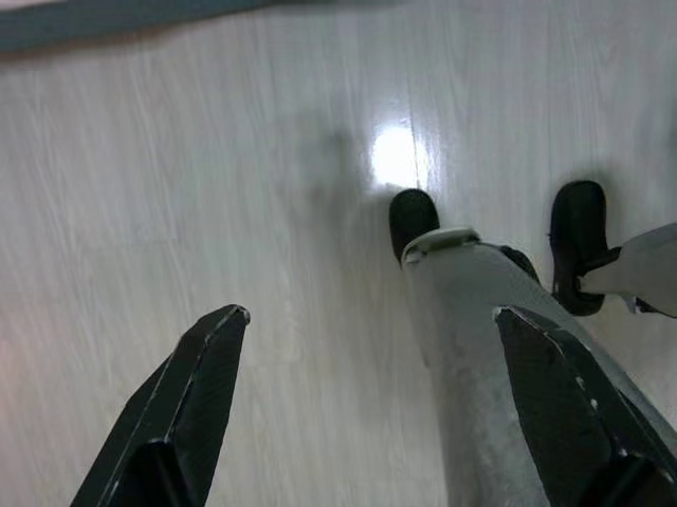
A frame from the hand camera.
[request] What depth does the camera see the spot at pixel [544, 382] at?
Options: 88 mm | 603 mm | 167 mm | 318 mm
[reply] 88 mm
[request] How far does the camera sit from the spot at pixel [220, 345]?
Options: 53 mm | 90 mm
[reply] 90 mm
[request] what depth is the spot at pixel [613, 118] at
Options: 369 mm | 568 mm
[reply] 568 mm
